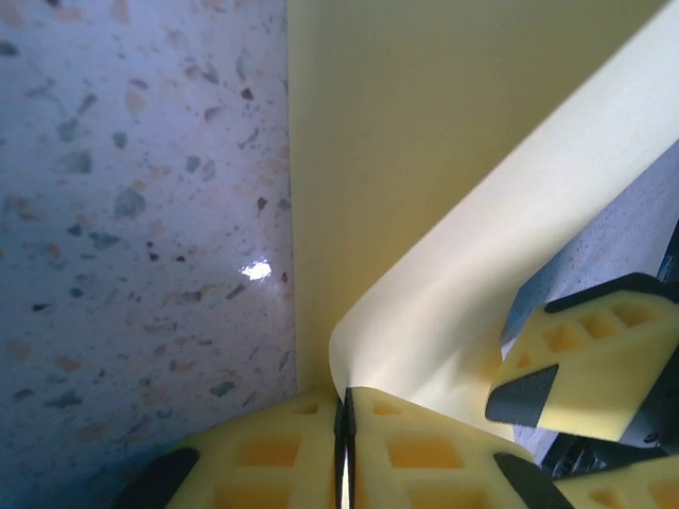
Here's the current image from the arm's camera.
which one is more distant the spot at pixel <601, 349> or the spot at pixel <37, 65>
the spot at pixel <601, 349>
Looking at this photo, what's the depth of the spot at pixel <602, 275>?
27.0 cm
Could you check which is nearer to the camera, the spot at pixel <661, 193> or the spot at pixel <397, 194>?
the spot at pixel <397, 194>
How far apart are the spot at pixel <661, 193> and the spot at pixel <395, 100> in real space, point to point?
36.7 cm
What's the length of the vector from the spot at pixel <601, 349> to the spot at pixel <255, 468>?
11.1 cm
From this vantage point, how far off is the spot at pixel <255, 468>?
5.8 cm
